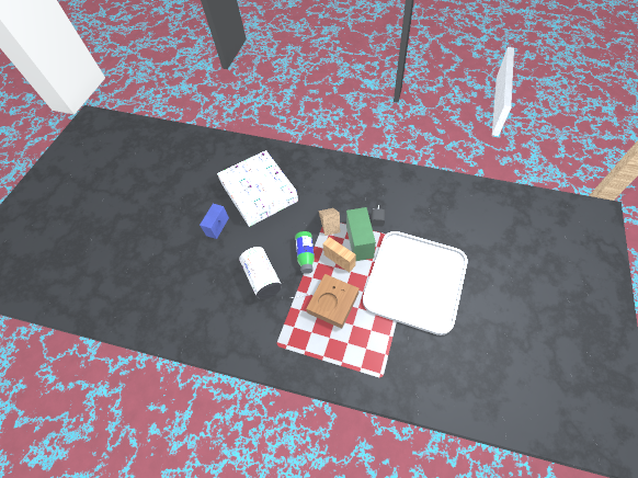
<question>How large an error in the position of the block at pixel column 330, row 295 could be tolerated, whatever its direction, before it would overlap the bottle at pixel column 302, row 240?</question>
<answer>34mm</answer>
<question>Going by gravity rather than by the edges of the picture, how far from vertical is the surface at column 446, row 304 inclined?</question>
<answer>90°</answer>
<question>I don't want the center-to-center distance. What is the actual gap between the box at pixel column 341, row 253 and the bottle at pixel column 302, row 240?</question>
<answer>26mm</answer>
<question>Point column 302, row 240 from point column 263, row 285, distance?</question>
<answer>159mm</answer>
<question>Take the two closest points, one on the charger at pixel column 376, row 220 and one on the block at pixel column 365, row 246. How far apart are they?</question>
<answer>14mm</answer>
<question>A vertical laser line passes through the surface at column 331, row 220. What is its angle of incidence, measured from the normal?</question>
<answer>89°</answer>
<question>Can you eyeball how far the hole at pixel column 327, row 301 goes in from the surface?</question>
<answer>11mm</answer>
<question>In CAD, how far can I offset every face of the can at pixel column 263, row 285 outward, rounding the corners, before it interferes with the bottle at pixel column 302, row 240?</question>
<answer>59mm</answer>
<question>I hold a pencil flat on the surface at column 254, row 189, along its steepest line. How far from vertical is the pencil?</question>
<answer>90°</answer>
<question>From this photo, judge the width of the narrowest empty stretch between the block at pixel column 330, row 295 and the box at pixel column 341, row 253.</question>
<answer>41mm</answer>
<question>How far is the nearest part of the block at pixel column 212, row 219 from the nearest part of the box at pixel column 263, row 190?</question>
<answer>33mm</answer>
